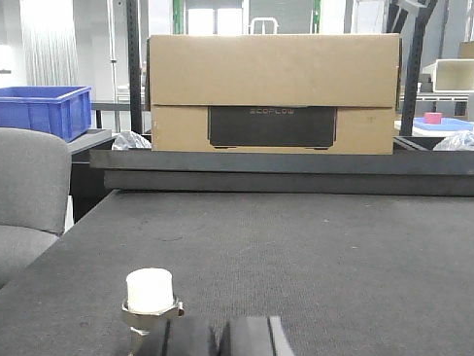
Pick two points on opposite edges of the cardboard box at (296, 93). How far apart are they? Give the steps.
True size: about 46.9 cm
Opposite edges: (151, 93), (396, 93)
Apparent size = 396 - 151 = 245 px
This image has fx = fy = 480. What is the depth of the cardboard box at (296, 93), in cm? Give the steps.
Depth = focal length * true size / apparent size = 480 * 46.9 / 245 = 91.9 cm
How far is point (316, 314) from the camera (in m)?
0.455
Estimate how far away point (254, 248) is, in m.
0.619
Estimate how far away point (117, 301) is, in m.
0.483
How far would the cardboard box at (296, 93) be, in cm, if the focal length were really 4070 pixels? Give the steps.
Depth = focal length * true size / apparent size = 4070 * 46.9 / 245 = 779.1 cm
